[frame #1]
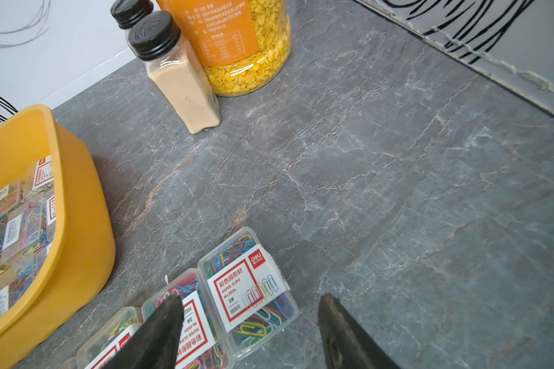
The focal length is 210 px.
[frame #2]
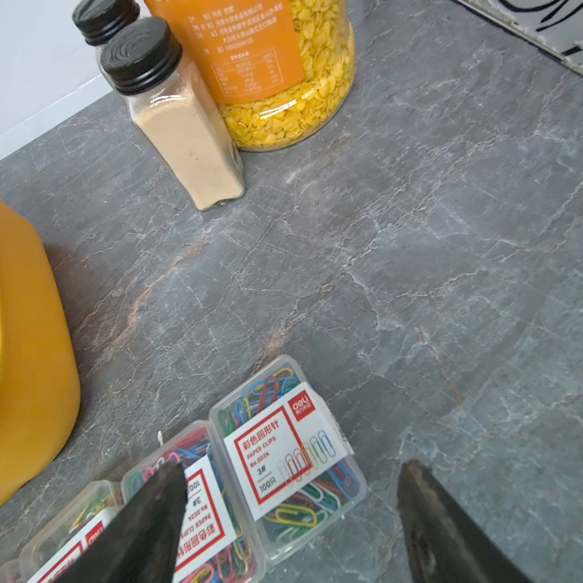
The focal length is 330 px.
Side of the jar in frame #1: left.
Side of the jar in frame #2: left.
